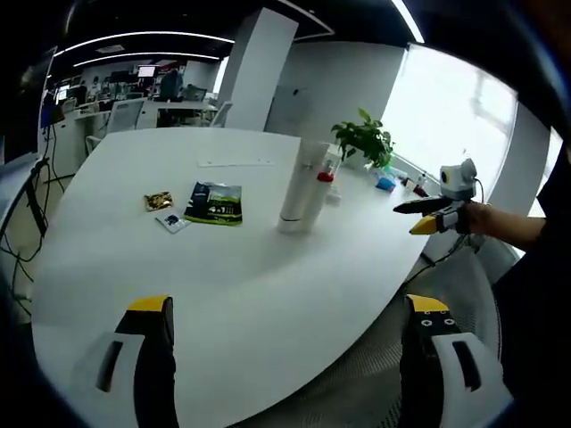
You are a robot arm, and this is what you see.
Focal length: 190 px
### From this vantage point, how far off is the sachets at (x=215, y=203)? Answer in a sentence.
The depth is 15.0 inches.

### what's the real distance the sachets at (x=215, y=203) to the point at (x=271, y=165)
Answer in a sentence.
It comes to 13.8 inches.

### Between the point at (x=408, y=106) and the point at (x=293, y=374), which is nearer the lens? Answer in a sentence.
It's the point at (x=293, y=374).

### What's the length of the vector from the point at (x=389, y=103) to the point at (x=421, y=127)? Answer in a sentence.
I'd say 22.6 inches.

### Compute the depth of the point at (x=363, y=167) in camera coordinates. Tell me briefly.
Somewhere near 41.7 inches.

### what depth is the point at (x=271, y=165) at
Tell me briefly.
26.8 inches.

### Guess how far the point at (x=389, y=103) is from the lens. Tell me briefly.
About 79.8 inches.

